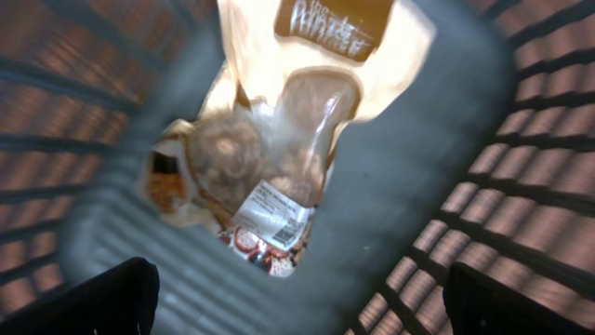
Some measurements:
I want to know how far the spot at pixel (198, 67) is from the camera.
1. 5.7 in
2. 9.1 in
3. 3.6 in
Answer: 2.
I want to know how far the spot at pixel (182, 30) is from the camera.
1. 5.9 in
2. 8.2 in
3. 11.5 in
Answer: 2.
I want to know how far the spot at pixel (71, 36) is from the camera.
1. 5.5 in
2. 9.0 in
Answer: 1.
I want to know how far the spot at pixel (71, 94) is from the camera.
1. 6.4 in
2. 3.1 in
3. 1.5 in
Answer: 1.
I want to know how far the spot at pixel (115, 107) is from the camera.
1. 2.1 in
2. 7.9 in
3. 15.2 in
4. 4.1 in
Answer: 2.
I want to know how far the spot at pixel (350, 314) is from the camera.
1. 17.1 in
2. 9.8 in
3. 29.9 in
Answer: 2.
